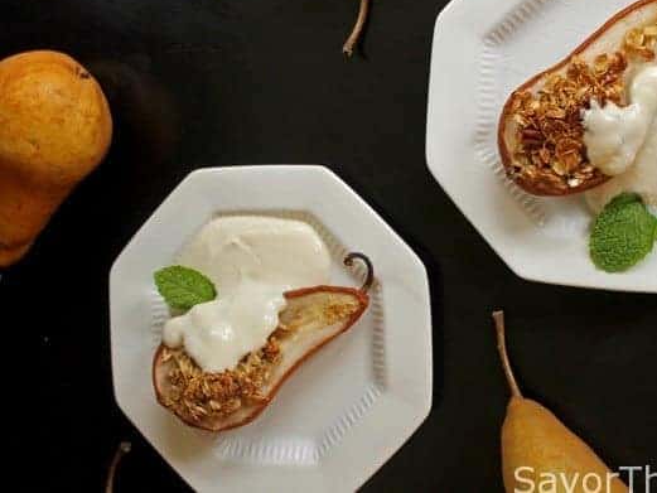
**is the camera less than 50cm away from the roasted pear half with filling at <599, 80>**
No.

**is the camera less than 100cm away from the mint sprig at <623, 233>**
Yes.

**is the camera less than 33cm away from pixel <338, 101>**
No.

**is the camera less than 100cm away from pixel <150, 299>**
Yes.

**is the camera less than 40cm away from pixel <503, 25>**
No.

